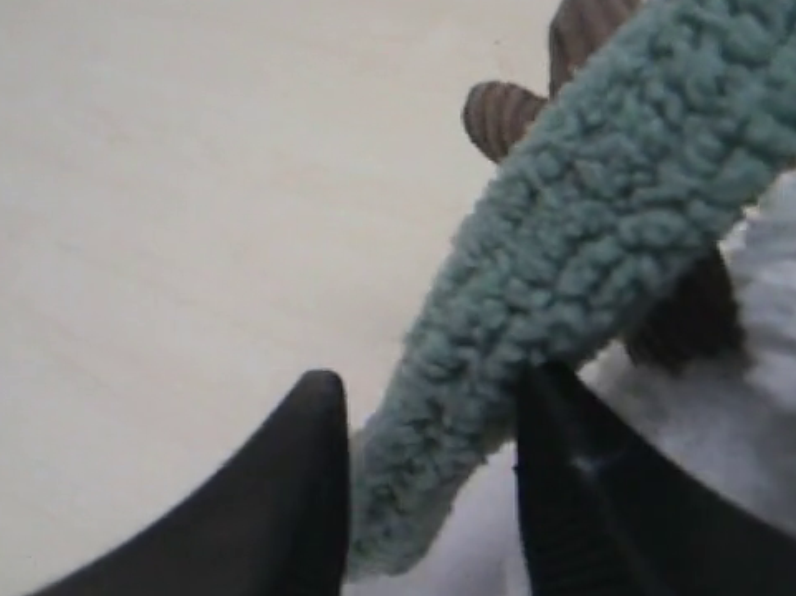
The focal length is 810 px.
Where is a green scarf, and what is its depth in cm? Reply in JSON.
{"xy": [618, 184], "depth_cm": 9.1}
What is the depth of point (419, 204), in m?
0.278
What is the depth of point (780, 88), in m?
0.081
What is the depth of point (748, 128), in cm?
8.3
